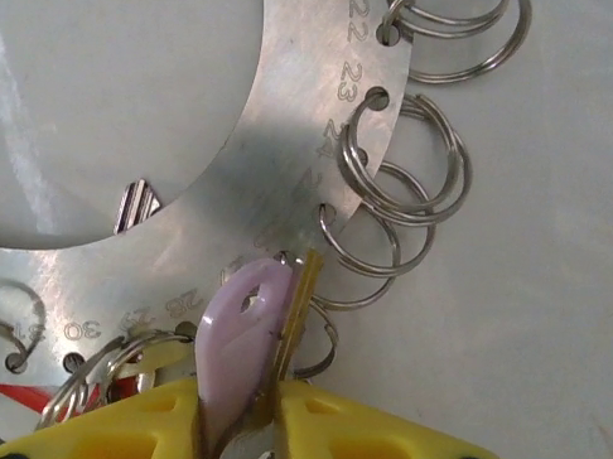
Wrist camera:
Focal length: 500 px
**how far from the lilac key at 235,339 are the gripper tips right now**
18 mm

